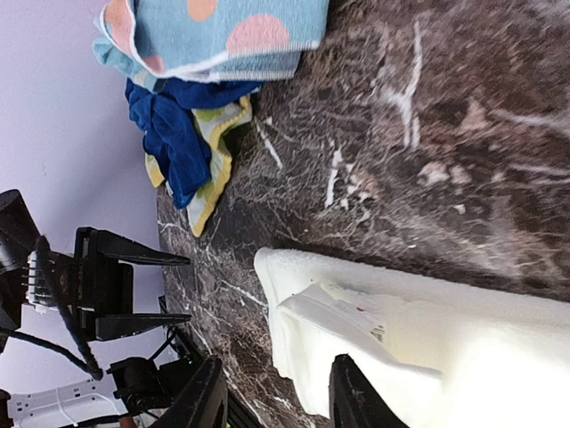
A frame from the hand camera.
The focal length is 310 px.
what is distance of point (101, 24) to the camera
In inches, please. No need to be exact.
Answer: 10 inches.
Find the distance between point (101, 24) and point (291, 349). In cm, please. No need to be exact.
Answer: 37 centimeters.
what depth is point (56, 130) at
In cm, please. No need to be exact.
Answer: 44 centimeters.
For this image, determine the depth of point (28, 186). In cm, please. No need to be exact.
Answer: 43 centimeters.
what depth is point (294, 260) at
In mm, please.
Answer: 218 millimeters.
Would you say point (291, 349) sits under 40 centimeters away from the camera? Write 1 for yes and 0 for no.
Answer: 1
